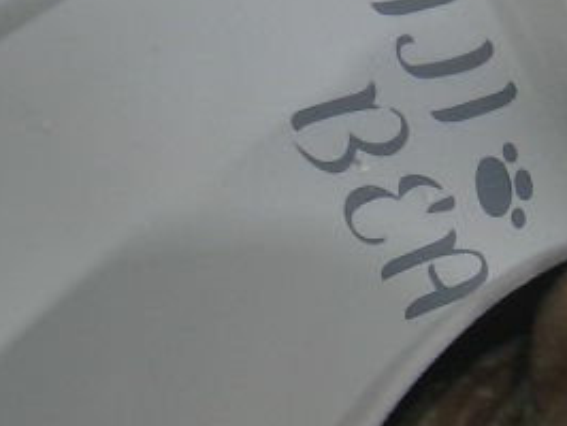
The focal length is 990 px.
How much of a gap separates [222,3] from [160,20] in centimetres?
1.6

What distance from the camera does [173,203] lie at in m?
0.202

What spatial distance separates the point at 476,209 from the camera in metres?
0.251

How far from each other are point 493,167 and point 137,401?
11.3 centimetres

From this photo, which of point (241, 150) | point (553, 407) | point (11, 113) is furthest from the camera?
point (241, 150)

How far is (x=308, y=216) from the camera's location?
0.727 feet

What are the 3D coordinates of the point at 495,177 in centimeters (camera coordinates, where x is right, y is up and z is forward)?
(5.1, 0.8, 25.6)

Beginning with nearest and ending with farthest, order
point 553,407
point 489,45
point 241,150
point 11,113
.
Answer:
point 553,407, point 11,113, point 241,150, point 489,45

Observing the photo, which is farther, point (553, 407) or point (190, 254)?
point (190, 254)

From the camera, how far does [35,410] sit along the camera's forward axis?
0.178m

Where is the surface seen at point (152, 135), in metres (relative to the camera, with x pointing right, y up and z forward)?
(-0.026, 0.016, 0.202)

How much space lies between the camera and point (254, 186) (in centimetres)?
21.4

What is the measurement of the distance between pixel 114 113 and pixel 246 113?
0.103 ft

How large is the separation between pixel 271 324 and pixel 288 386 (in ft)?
0.045

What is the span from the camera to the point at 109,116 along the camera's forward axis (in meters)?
0.197

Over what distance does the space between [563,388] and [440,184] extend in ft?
0.316

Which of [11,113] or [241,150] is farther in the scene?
[241,150]

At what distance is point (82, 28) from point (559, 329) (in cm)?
10.4

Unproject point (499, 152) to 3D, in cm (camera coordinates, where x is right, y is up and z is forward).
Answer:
(5.2, 1.4, 25.8)

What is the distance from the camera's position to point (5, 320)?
177 mm

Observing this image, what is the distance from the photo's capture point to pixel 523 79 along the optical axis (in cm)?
26.7

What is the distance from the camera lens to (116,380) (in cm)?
18.8
